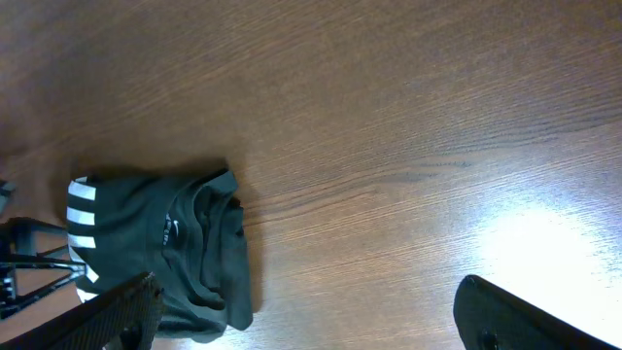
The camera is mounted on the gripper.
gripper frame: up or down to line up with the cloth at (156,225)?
down
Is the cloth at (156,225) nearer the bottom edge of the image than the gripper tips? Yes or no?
no
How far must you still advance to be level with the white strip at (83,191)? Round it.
about 25cm
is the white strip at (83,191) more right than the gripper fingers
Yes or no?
no
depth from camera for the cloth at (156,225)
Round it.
about 36cm
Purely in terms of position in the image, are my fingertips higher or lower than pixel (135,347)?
higher
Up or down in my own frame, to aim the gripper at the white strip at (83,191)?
down
